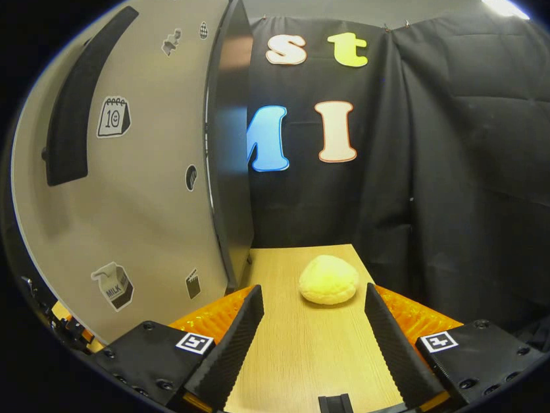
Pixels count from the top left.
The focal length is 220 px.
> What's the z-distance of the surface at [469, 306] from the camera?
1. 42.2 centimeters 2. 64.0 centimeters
1
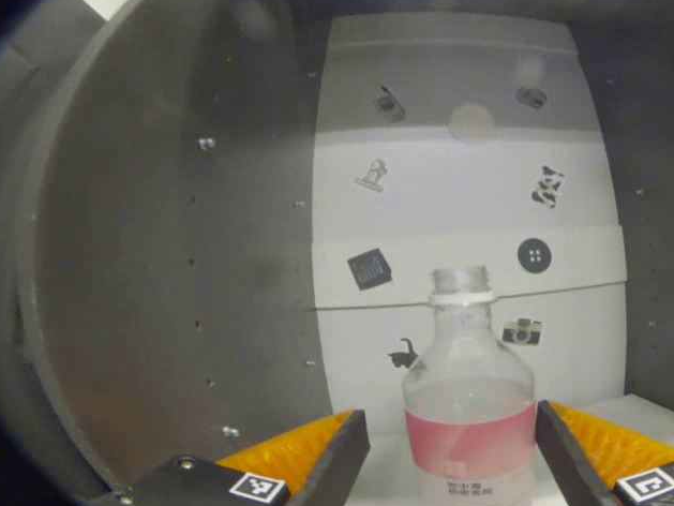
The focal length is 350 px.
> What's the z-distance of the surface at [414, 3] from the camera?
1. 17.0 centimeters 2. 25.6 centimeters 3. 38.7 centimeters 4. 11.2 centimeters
3
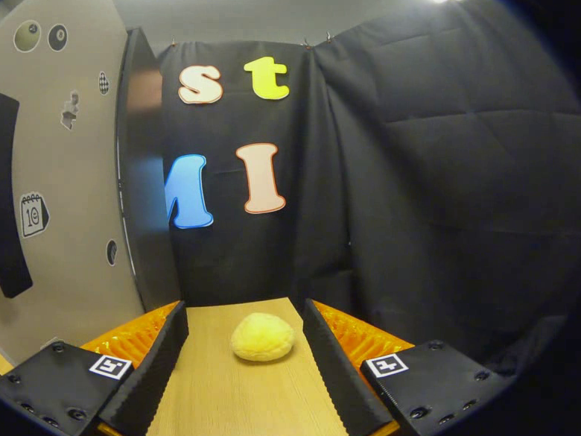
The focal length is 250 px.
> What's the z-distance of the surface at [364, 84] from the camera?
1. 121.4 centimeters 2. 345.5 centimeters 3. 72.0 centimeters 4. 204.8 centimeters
3
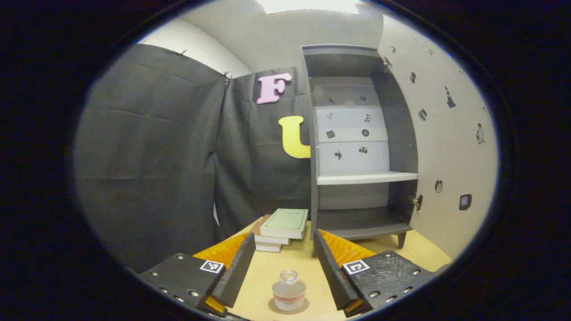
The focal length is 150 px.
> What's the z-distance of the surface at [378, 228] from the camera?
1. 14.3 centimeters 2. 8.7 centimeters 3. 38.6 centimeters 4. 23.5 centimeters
3
